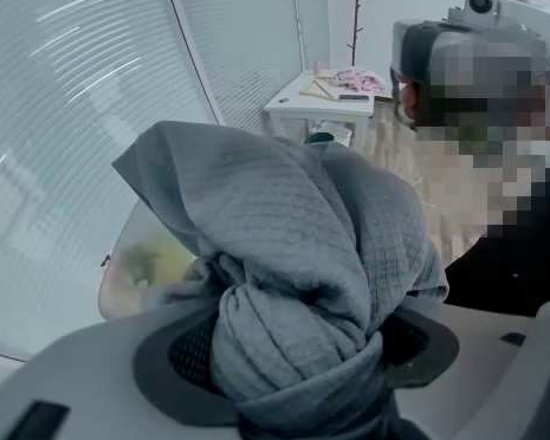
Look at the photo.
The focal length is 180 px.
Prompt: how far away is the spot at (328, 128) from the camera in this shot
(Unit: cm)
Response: Estimated at 154.2 centimeters.

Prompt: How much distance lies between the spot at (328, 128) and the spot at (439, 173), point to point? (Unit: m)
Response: Approximately 1.160 meters.

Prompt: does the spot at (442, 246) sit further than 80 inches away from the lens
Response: Nope.

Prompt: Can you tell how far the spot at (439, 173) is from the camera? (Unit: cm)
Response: I'd say 120.1 centimeters.

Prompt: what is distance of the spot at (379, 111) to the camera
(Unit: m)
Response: Depth: 1.881 meters.

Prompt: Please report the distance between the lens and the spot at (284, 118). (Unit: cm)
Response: That's 98.0 centimeters.

